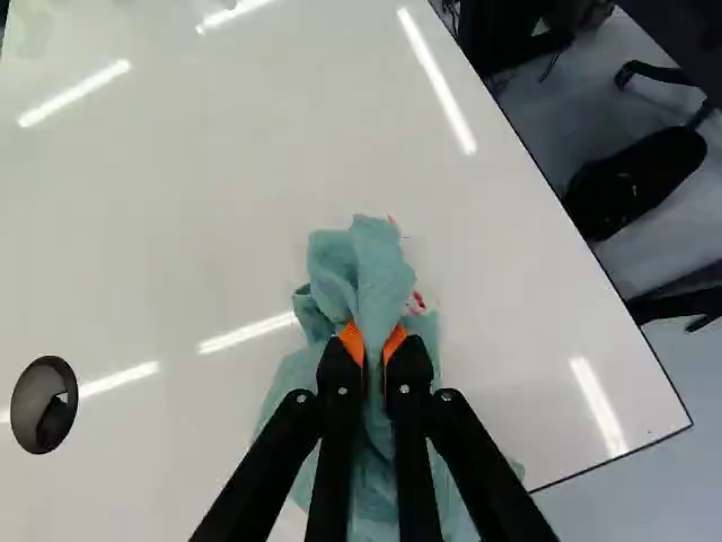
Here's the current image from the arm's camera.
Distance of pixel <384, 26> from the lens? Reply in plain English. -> The camera is separated from pixel <384, 26> by 28.9cm.
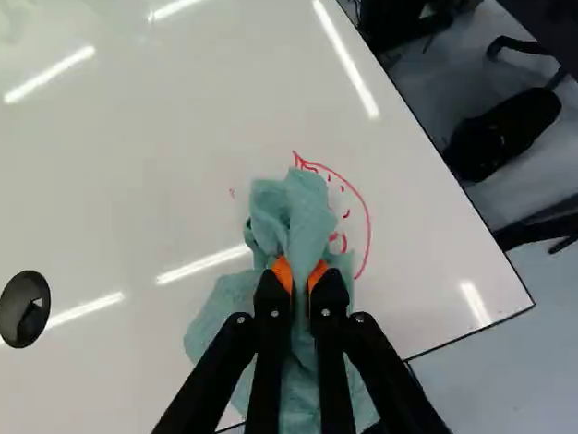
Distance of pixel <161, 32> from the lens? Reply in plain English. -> The camera is separated from pixel <161, 32> by 33.0cm.
